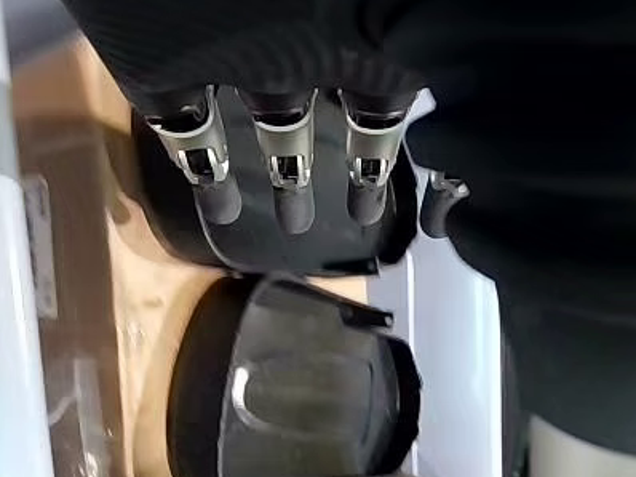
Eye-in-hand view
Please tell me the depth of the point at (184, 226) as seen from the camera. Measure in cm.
About 25.6 cm.
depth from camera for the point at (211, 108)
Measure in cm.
About 13.5 cm from the camera.
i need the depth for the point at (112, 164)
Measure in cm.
Looks like 25.7 cm.
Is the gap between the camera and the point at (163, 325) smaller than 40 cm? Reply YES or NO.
YES
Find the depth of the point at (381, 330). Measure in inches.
Its depth is about 16.1 in.
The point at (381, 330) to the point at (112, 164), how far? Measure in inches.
About 9.6 in apart.
